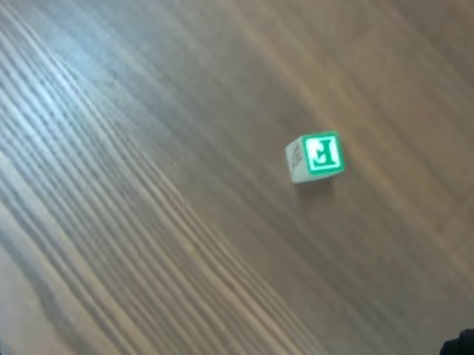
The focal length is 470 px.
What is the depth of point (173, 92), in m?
0.345
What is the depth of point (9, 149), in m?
0.312
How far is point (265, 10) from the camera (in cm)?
37.4
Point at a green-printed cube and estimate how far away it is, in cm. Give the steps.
Position in the image: (312, 152)
Edges: (288, 162), (342, 150)
Span in the image = sqrt((342 - 288)^2 + (162 - 150)^2) = 55 px
Actual span: about 3.9 cm
Distance from the camera = focal length * actual span / span in the image = 470 * 3.9 / 55 = 33.3 cm
